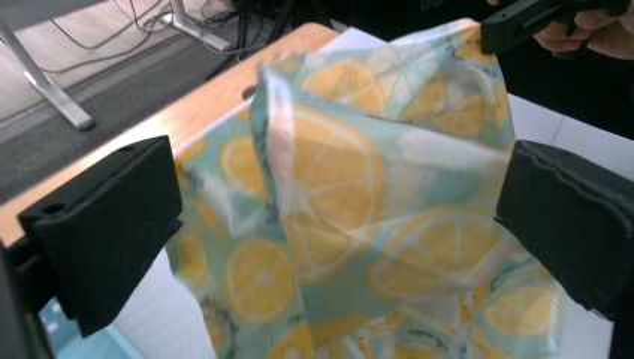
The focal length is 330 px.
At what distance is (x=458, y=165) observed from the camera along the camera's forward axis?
126 millimetres

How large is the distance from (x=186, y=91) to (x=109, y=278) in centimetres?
159.5

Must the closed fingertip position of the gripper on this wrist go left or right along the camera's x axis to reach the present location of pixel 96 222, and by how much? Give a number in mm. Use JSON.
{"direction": "left", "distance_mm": 46}

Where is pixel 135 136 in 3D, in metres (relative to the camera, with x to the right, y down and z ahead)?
(-0.255, -0.060, 0.453)

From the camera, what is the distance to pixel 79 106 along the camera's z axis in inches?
52.53

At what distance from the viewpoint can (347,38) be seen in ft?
2.04

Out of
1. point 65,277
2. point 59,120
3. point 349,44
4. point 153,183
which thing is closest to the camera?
point 65,277

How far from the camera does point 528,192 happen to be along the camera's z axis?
3.07 inches

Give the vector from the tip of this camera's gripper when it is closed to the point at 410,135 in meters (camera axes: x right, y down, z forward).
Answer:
(0.031, -0.012, 0.017)

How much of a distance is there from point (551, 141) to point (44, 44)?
2.19 m

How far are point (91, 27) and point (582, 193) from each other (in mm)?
2307

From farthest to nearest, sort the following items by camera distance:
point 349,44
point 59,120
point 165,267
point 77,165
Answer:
1. point 59,120
2. point 349,44
3. point 77,165
4. point 165,267

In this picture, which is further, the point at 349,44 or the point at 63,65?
the point at 63,65

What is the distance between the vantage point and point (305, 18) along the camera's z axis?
5.320 feet

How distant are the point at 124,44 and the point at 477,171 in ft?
6.75

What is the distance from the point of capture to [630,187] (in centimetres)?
6.2

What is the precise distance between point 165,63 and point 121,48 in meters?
0.29

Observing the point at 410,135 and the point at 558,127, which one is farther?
the point at 558,127

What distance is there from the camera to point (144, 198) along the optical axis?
74 millimetres

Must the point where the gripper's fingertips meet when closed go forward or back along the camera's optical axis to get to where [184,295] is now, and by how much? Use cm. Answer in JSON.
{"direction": "forward", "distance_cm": 20.0}

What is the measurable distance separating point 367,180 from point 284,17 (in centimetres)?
168.9

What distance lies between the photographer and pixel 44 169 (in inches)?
45.71

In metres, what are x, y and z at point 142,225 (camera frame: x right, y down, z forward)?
(-0.040, 0.010, 0.073)

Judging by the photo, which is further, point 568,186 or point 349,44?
point 349,44

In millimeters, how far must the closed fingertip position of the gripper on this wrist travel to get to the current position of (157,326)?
271

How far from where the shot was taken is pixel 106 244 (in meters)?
0.06

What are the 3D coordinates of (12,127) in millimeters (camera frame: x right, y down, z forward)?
(-1196, -204, 1267)
